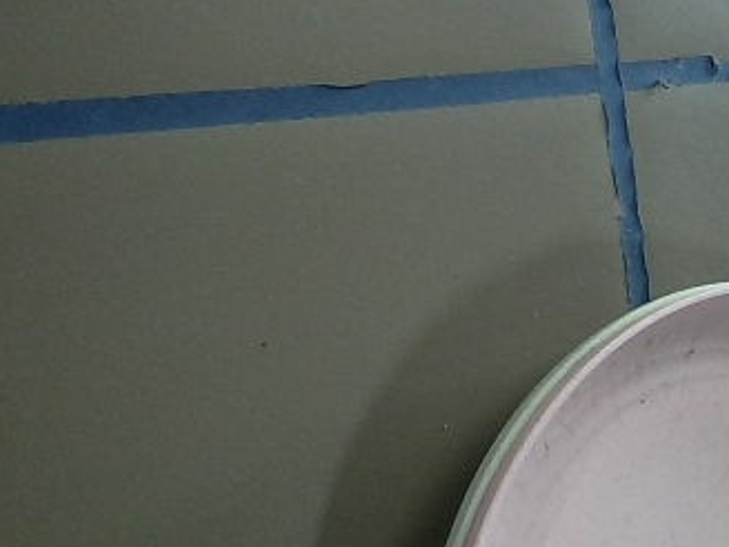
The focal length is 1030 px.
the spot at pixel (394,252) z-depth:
12.2in
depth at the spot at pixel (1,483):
10.6in
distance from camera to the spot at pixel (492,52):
12.7in
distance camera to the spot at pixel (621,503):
12.8in
